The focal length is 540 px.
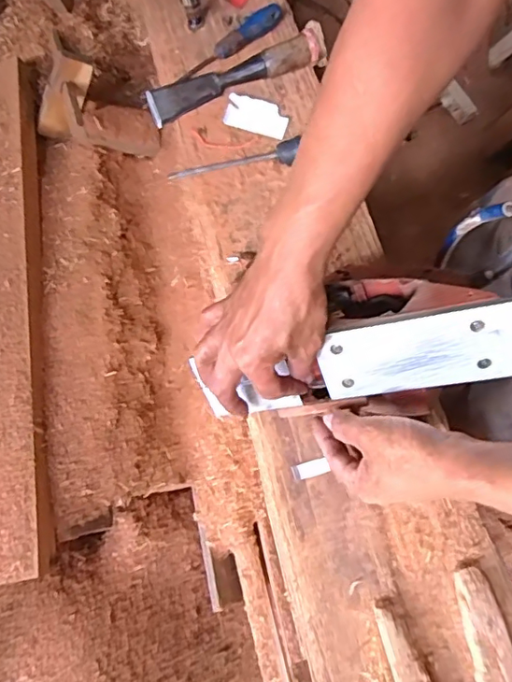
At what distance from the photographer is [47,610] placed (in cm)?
73.6

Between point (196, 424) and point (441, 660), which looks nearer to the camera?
point (441, 660)

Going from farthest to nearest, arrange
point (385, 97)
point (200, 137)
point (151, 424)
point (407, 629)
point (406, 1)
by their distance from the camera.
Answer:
point (151, 424) > point (200, 137) > point (407, 629) > point (385, 97) > point (406, 1)

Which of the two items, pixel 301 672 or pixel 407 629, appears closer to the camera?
pixel 407 629

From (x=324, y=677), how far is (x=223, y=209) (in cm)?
49.3

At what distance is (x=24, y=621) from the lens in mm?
723

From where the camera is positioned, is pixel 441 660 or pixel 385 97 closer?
pixel 385 97

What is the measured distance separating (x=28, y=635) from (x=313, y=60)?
2.734 feet

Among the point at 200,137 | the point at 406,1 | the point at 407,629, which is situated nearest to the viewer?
the point at 406,1

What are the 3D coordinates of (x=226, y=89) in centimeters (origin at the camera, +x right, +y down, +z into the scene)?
(-3.9, -33.5, 69.6)

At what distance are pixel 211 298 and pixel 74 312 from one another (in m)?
0.196

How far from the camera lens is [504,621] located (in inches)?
20.21

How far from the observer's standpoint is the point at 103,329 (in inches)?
29.53

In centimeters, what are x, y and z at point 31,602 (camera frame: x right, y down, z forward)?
(-29.6, 34.1, 73.0)

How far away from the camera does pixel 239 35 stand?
27.38 inches

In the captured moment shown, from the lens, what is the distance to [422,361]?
477 millimetres

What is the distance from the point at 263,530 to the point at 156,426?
0.206 metres

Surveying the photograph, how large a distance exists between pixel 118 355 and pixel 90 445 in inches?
4.83

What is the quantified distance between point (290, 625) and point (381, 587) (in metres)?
0.283

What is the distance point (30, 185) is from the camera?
0.783 m

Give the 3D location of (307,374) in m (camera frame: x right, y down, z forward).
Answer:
(0.046, 0.029, 0.497)

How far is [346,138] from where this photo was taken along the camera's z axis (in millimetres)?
374

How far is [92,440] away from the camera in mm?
709
